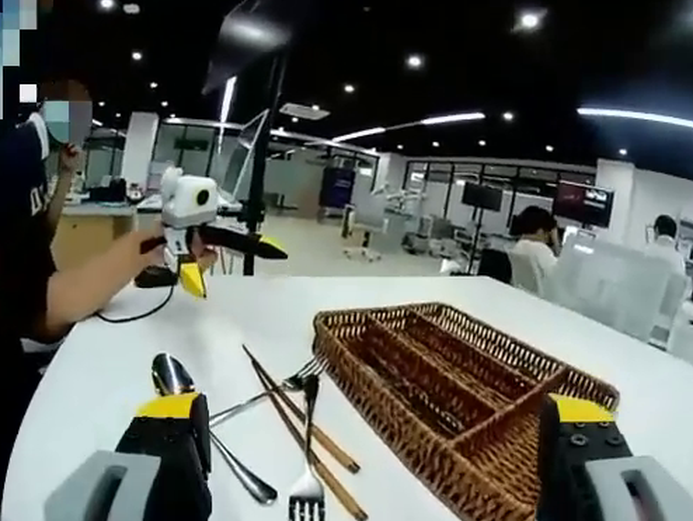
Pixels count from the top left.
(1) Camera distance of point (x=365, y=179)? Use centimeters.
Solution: 533.2 cm.
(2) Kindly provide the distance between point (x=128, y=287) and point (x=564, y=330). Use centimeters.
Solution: 97.4 cm.
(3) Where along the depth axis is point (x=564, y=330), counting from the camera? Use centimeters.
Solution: 56.4 cm.
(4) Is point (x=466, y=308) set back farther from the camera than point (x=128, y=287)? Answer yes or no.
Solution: Yes.
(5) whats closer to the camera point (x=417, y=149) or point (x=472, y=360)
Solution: Point (x=472, y=360).
